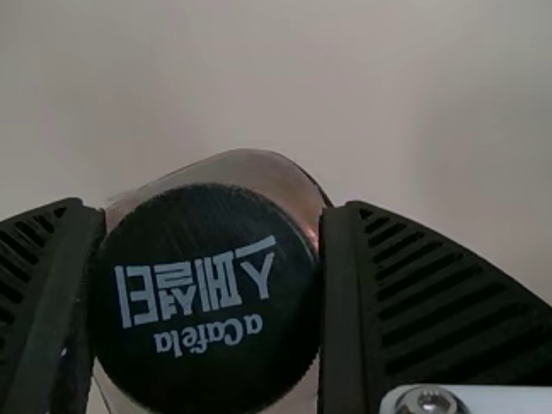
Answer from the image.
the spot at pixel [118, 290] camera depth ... 11 cm
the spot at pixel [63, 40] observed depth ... 33 cm
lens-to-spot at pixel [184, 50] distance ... 32 cm
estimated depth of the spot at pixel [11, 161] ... 32 cm
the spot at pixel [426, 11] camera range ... 31 cm
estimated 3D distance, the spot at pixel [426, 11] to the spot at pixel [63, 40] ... 18 cm
